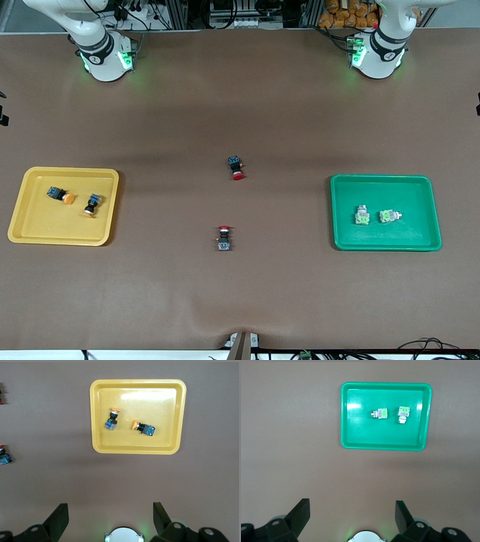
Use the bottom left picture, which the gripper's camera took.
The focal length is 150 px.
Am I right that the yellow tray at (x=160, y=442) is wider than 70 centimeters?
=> nope
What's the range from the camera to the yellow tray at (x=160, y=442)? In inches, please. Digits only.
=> 22.3
